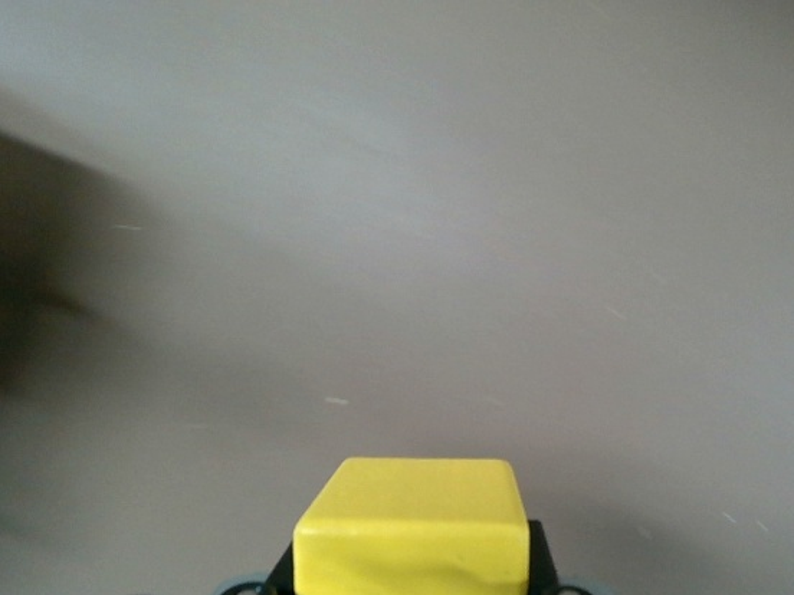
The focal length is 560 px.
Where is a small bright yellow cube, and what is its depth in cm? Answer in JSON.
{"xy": [410, 546], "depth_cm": 12.2}
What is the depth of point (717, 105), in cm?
34.8
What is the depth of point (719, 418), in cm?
35.7
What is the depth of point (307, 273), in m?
0.376
